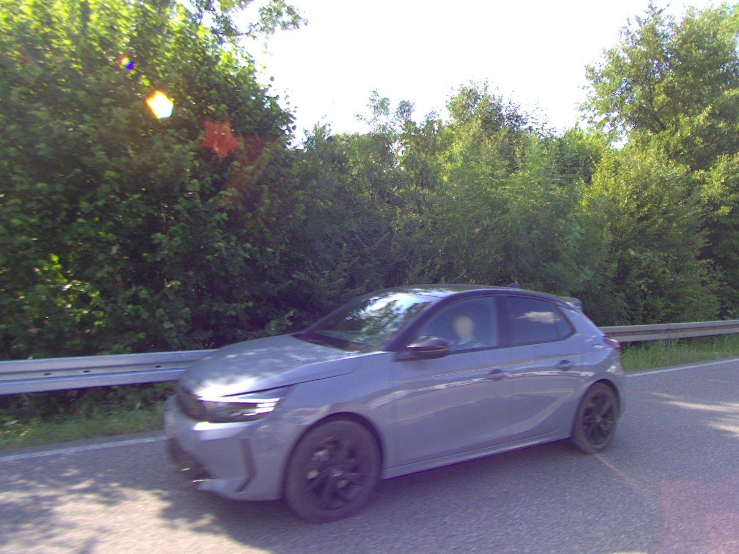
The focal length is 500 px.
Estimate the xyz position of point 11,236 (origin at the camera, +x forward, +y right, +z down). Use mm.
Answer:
(5509, -3760, -409)

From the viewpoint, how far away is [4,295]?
5869 mm

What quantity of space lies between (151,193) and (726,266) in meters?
20.0

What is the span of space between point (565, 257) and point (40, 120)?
29.6 feet

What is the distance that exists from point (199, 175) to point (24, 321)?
258cm

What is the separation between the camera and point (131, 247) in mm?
8166

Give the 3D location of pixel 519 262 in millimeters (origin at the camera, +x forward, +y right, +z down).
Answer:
(9675, 2943, -271)

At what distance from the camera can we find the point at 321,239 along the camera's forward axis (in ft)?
25.6

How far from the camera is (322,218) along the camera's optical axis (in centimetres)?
938

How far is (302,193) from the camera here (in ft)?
25.4

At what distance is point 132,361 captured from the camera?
5.51 m

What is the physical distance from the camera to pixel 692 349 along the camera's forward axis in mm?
10169

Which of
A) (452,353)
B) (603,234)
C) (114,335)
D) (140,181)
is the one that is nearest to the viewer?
(452,353)

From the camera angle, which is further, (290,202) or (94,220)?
(290,202)

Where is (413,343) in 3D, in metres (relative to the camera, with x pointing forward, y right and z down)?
(3.74, 0.34, 0.48)

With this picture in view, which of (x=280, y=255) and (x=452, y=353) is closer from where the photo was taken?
(x=452, y=353)

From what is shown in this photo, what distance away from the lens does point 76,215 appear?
5.97 metres

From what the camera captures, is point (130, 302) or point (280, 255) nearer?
point (130, 302)

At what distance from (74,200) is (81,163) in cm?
46

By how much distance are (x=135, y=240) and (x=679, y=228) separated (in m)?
12.8

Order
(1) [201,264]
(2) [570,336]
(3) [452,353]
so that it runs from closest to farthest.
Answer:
(3) [452,353] → (2) [570,336] → (1) [201,264]

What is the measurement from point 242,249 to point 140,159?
173 cm

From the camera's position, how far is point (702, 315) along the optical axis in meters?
13.6
